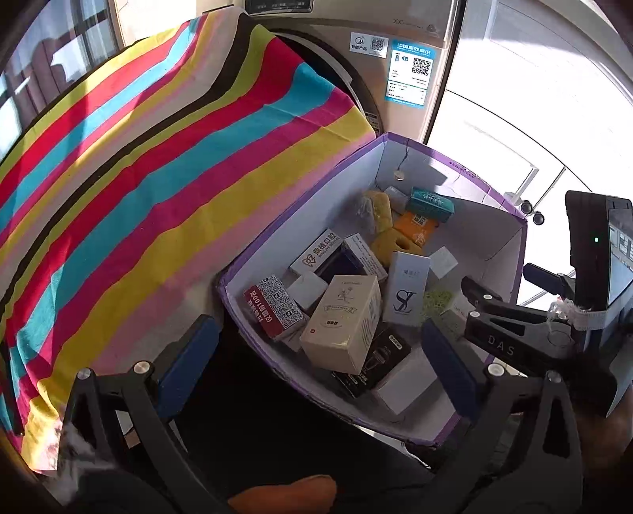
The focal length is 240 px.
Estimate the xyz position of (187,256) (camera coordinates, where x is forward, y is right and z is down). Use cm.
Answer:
(18.8, -11.3, 0.6)

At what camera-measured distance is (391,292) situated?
26.9 cm

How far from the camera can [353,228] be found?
35.6cm

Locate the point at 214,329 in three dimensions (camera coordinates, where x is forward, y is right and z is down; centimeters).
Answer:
(10.0, -4.7, 3.6)

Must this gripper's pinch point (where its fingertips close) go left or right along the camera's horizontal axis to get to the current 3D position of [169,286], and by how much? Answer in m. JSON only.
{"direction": "left", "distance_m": 0.126}

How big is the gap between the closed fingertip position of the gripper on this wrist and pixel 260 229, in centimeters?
12.4

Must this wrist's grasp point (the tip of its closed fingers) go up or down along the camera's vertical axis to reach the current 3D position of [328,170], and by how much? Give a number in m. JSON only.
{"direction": "up", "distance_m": 0.124}

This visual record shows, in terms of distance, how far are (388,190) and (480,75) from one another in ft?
0.894

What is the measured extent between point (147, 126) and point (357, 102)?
0.381 meters

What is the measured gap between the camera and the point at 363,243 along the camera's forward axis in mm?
322

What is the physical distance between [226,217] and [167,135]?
0.765 ft

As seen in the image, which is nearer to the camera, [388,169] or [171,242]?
[171,242]

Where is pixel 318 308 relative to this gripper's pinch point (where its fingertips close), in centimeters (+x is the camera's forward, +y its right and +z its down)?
(10.7, -0.1, 2.3)

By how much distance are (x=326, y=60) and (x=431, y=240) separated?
34.1 cm

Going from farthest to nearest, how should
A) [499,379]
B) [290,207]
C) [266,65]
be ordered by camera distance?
[266,65] → [290,207] → [499,379]

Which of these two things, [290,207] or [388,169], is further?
[388,169]

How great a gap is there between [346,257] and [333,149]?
0.448ft

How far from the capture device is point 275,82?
1.038ft

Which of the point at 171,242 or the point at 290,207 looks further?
the point at 290,207

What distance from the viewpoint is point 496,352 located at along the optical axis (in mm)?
105

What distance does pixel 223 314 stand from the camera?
0.223 metres

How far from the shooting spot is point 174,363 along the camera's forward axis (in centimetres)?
6.7

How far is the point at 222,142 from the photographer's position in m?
0.274

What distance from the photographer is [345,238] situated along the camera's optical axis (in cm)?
32.7

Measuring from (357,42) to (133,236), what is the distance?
0.409 m

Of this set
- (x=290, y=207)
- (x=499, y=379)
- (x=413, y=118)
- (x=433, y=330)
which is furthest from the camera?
(x=413, y=118)

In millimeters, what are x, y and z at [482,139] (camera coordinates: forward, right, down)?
(344, 299, -202)
